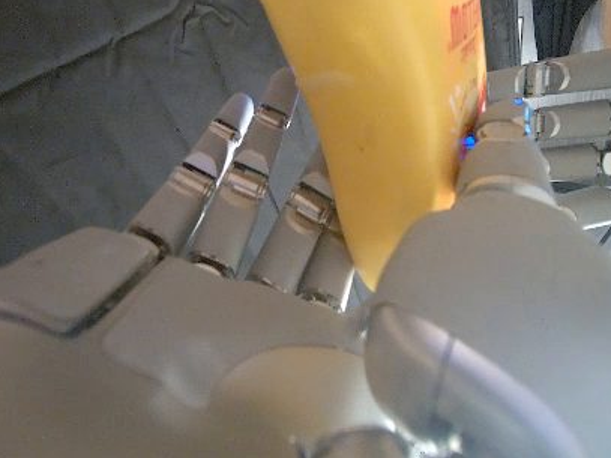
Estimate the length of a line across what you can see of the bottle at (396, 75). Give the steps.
Actual size ≈ 5.7 cm
Edges: (308, 103), (484, 49)
Apparent size = √((484 - 308)² + (103 - 49)²) = 184 px
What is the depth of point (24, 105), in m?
0.411
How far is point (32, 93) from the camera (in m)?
0.411
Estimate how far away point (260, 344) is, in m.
0.062
